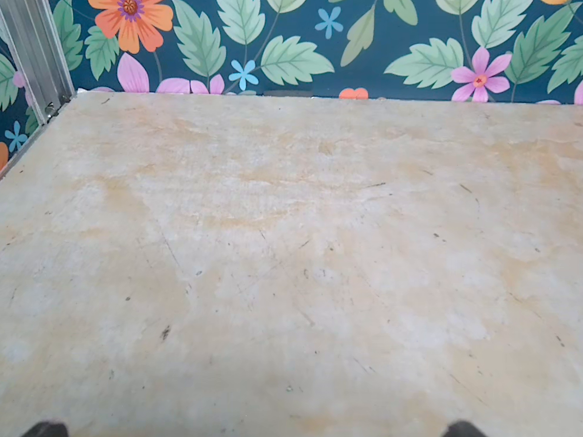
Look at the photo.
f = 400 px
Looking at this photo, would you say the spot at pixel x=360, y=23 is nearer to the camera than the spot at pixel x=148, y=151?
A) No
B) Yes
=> A
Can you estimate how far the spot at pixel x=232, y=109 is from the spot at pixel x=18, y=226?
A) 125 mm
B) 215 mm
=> B
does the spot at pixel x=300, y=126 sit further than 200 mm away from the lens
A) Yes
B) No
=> A
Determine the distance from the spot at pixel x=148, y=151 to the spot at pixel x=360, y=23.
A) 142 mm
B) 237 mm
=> B
